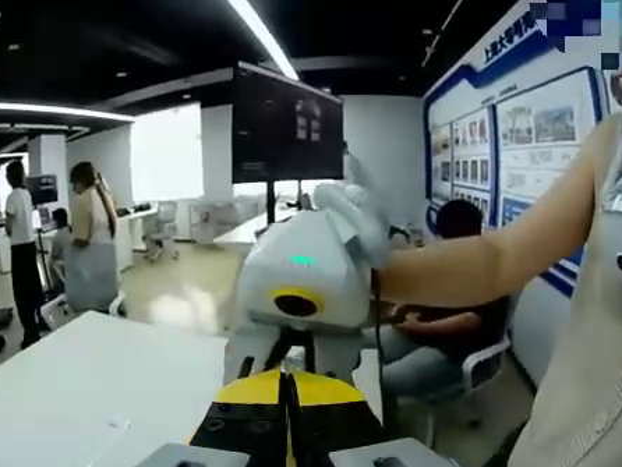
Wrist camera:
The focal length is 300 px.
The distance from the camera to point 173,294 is 3.2 meters.
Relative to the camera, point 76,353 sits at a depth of 0.7 meters.
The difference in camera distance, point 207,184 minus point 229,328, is 2.5 meters.
